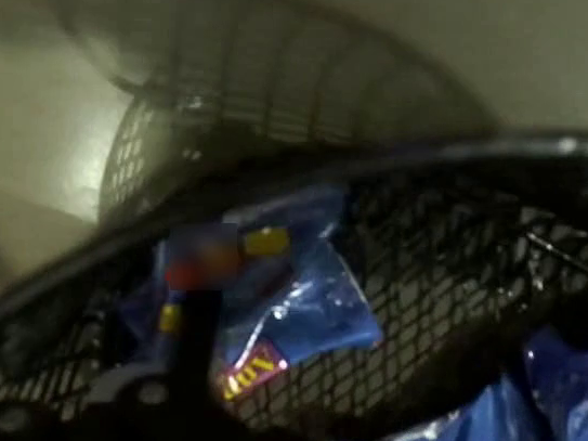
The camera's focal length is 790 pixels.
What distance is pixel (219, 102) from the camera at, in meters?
The camera sees pixel (219, 102) at a depth of 0.182 m.

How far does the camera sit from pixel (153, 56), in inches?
Seen from the camera, pixel (153, 56) lies at a depth of 7.0 in.

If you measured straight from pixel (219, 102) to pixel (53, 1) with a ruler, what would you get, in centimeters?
Pixel (219, 102) and pixel (53, 1) sit about 4.2 cm from each other.

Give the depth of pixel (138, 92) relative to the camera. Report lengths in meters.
Looking through the camera, pixel (138, 92) is about 0.181 m away.

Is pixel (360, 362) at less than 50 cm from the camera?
yes

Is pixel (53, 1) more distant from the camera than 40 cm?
no

